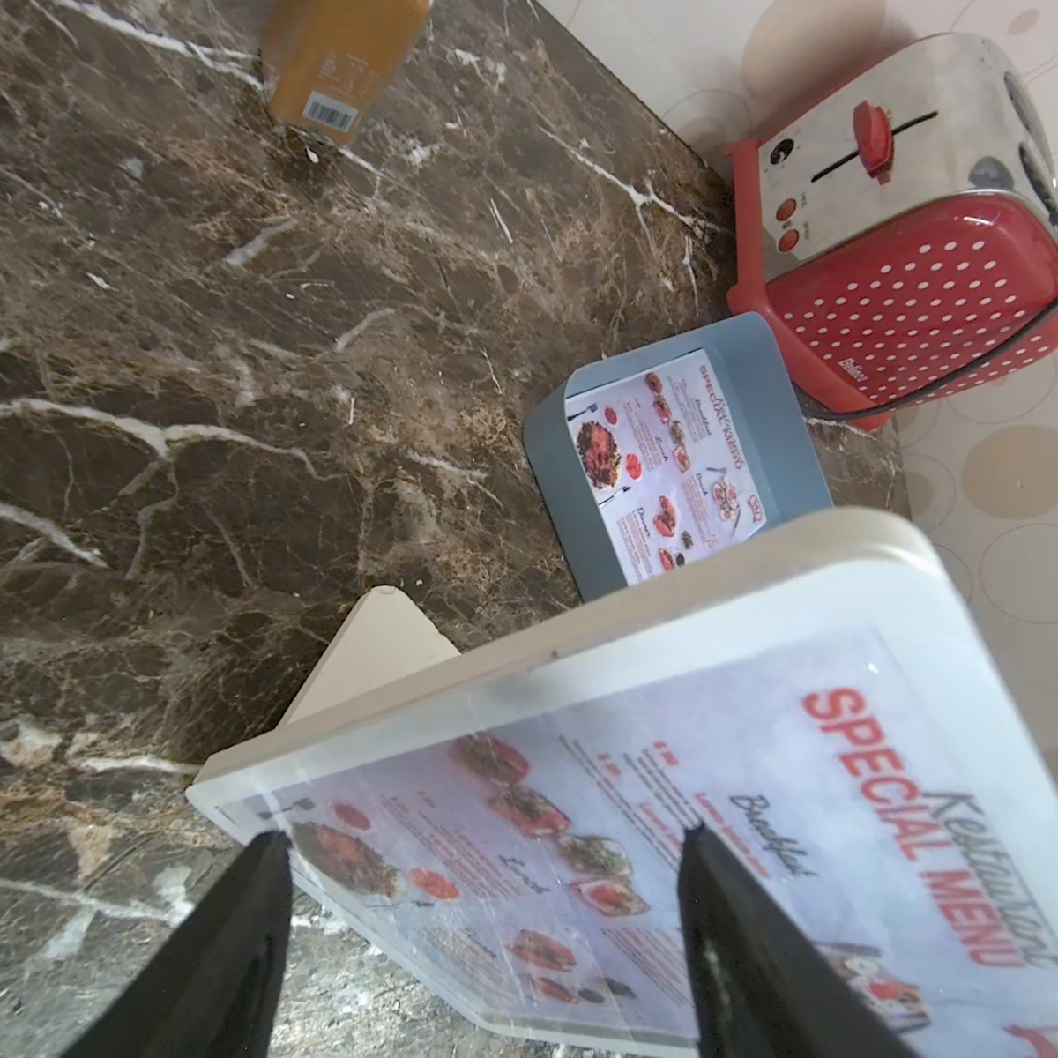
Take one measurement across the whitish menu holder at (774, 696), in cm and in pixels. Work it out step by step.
Real size ~ 20.0 cm
Edge pixels: (195, 783), (1052, 783)
Size in the image = 1052 - 195 = 857 px
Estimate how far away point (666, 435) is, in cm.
41.8
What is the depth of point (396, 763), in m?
0.14
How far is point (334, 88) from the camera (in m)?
0.26
